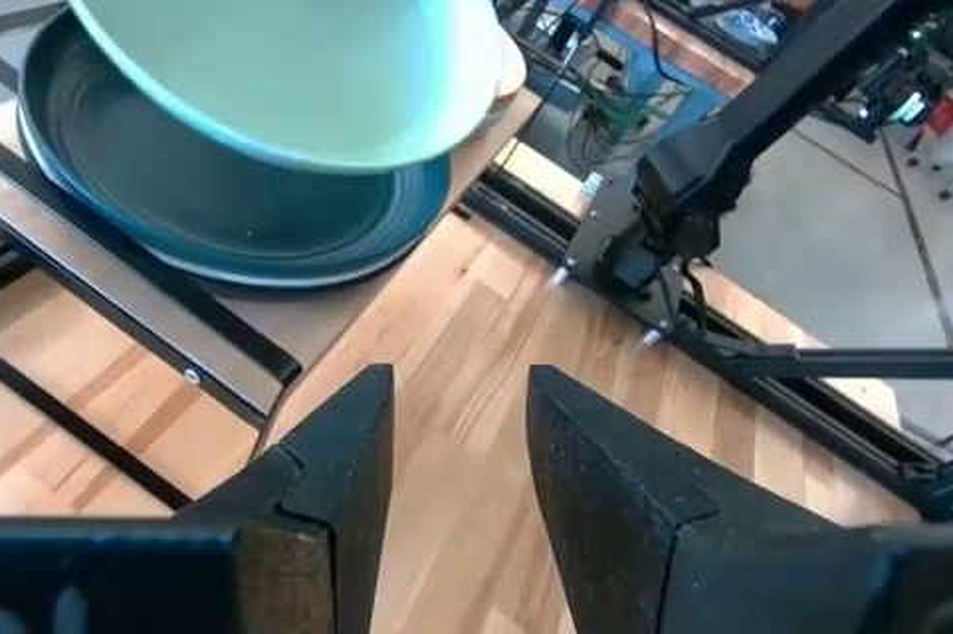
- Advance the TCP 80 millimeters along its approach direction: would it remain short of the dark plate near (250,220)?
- yes
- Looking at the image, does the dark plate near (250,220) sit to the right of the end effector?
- no
